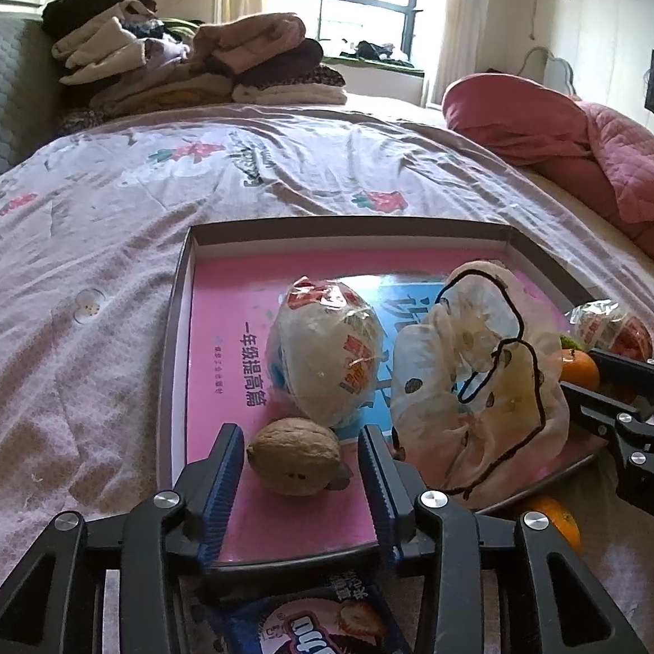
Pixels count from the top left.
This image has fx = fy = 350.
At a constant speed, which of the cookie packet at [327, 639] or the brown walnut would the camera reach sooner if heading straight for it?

the cookie packet

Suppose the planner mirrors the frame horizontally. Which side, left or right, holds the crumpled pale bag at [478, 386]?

left

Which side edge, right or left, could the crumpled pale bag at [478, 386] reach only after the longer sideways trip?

left

